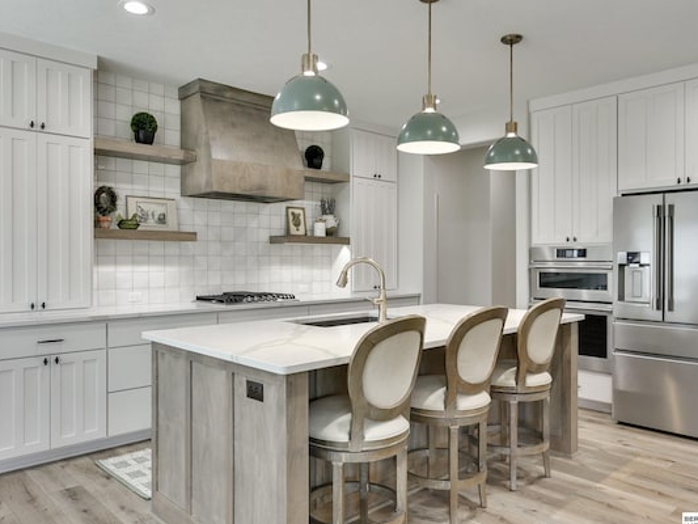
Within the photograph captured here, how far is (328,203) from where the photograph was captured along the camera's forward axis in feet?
18.3

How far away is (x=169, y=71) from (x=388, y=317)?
99.5 inches

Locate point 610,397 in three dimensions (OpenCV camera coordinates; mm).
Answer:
(2105, 1089, 4387)

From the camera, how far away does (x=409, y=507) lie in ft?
9.17

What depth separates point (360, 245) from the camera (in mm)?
5599

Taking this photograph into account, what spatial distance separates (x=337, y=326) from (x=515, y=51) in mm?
2283

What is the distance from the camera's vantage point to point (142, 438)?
387 cm

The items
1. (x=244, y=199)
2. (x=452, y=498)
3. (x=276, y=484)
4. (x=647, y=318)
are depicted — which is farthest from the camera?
(x=244, y=199)

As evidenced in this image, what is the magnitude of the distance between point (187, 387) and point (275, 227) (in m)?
2.93

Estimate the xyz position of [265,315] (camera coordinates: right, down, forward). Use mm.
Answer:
(-670, 425, 4413)

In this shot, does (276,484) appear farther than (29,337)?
No

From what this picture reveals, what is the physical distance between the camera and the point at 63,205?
11.9 ft

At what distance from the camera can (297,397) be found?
202 cm

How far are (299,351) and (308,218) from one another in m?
3.47

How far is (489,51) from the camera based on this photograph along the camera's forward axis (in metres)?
3.72

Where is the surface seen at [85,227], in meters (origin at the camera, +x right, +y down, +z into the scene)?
(-1.78, -0.24, 3.74)

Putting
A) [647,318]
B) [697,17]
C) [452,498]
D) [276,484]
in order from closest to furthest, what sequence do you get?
[276,484], [452,498], [697,17], [647,318]

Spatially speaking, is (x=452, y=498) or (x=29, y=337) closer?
(x=452, y=498)

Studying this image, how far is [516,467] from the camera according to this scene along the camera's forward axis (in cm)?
311

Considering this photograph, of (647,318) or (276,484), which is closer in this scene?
(276,484)

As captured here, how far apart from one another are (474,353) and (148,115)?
3.08 meters

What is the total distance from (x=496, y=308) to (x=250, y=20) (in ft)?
7.18

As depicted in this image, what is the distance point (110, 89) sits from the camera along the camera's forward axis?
419cm
